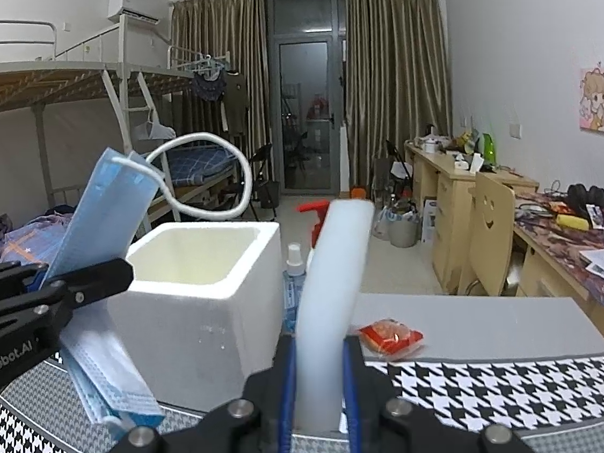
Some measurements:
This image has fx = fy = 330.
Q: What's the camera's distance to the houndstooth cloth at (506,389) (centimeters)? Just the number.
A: 33.5
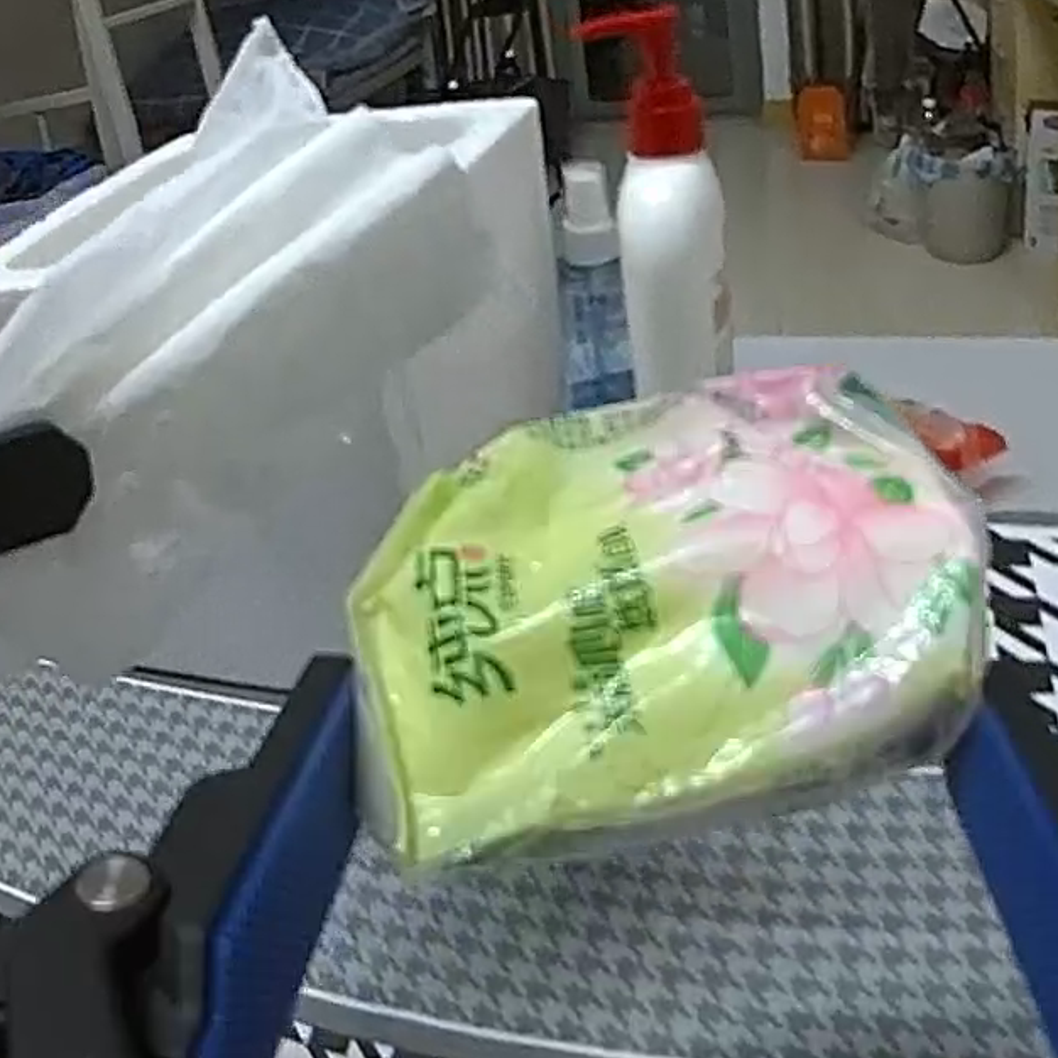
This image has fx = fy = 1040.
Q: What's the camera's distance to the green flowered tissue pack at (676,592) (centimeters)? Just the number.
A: 11.0
